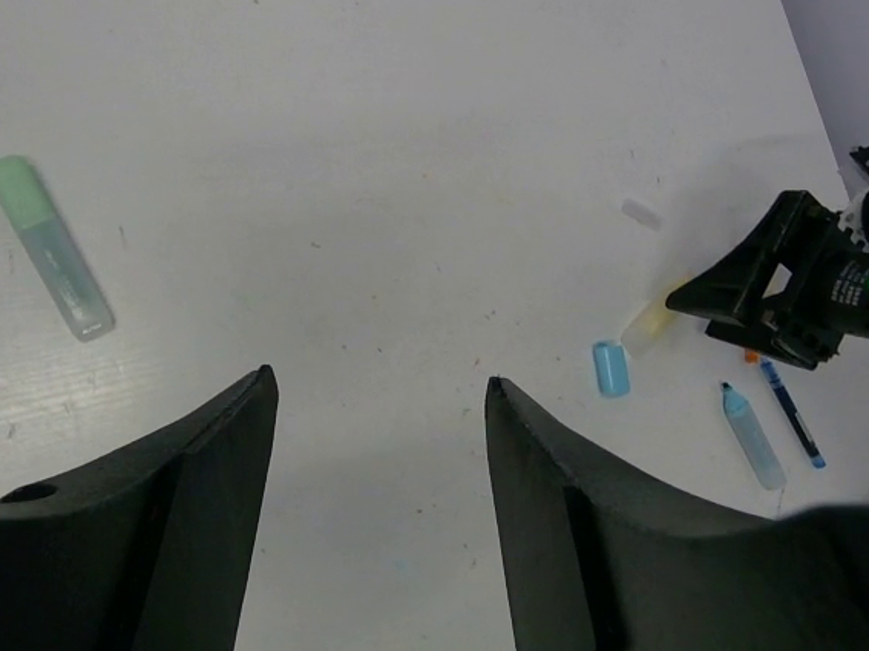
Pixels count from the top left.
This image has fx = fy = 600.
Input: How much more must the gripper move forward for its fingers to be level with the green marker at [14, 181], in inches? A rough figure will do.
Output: The green marker at [14, 181] is 8 inches ahead.
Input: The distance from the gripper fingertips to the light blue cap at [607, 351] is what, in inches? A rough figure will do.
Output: 15 inches away.
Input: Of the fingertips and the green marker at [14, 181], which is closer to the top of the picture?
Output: The green marker at [14, 181] is nearer the top of the picture than the fingertips.
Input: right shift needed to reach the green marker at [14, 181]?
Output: no
